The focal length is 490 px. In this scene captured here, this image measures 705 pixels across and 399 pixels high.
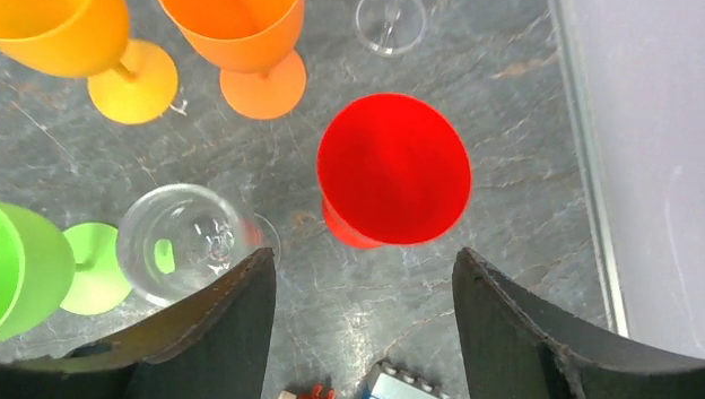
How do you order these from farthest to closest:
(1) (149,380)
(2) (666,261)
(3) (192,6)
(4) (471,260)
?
(2) (666,261) > (3) (192,6) > (4) (471,260) > (1) (149,380)

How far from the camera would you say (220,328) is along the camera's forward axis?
0.093 m

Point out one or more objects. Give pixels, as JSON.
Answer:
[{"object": "red wine glass", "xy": [393, 168]}]

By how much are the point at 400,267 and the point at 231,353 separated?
1.079 feet

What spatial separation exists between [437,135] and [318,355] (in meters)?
0.228

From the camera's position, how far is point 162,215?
9.55 inches

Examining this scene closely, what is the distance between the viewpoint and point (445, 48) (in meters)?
0.447

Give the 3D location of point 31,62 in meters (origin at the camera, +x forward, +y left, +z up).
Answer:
(0.285, 0.184, 0.078)

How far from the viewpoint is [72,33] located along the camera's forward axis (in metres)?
0.267

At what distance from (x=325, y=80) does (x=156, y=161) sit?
0.528 feet

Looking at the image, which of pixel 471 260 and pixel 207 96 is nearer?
pixel 471 260

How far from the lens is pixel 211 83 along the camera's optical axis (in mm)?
430

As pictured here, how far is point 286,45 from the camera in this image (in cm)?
30.5

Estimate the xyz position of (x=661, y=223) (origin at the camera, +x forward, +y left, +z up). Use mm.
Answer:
(408, -266, -20)

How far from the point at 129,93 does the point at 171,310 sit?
0.377 meters

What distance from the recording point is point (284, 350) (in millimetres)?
405

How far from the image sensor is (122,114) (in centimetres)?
42.0

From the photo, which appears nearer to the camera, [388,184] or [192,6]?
[388,184]
